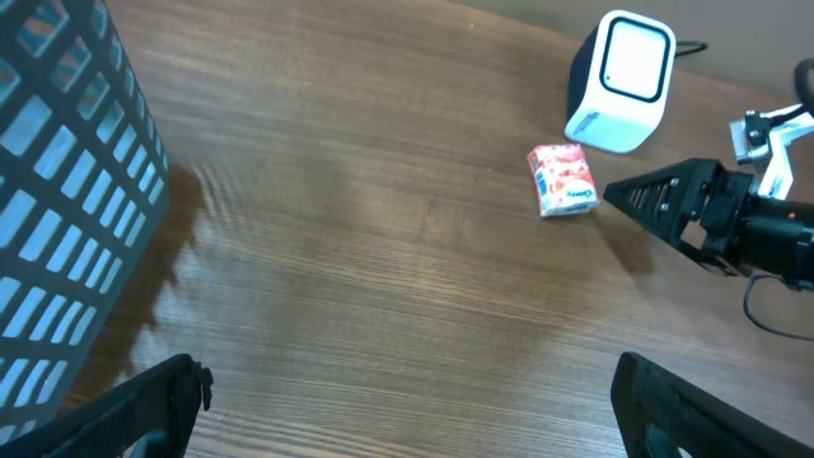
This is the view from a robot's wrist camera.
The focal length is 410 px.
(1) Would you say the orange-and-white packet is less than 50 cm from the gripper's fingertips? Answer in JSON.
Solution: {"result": true}
